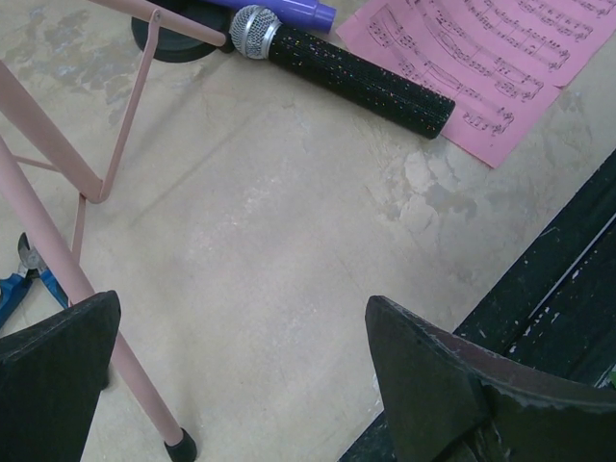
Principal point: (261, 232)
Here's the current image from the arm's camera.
Position of the black mic w.r.t. the fingertips, camera axes x right, y down, z forward, in millimetres.
Answer:
[108, -163, 244]
